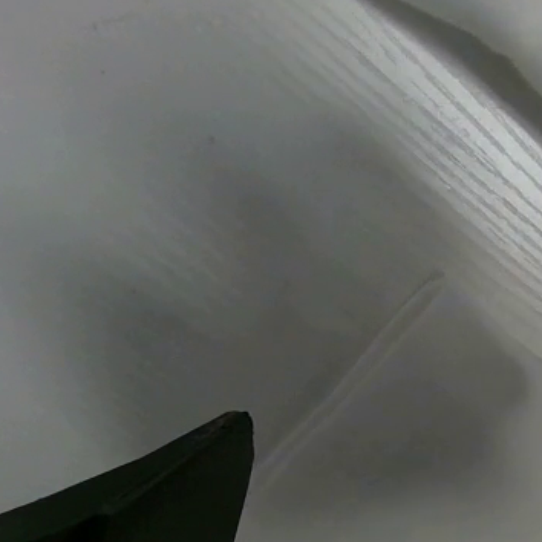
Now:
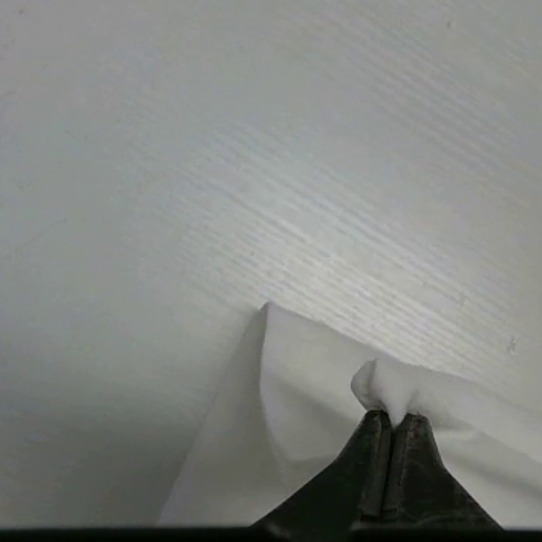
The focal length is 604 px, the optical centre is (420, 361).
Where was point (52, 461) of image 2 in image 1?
out of view
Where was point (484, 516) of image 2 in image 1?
on the gripper
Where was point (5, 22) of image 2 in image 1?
out of view
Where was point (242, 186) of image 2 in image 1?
hidden
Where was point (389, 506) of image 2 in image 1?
on the gripper
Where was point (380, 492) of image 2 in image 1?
on the gripper
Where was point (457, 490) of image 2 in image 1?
on the gripper
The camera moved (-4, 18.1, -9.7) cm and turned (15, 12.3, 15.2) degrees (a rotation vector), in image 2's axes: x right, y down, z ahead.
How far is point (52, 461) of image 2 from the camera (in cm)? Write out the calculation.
In image 1: out of view, so can't triangulate
Depth ~ 21.9 cm
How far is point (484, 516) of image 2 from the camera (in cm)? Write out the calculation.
In image 1: it moves with the camera, so can't triangulate
Depth ~ 8.4 cm
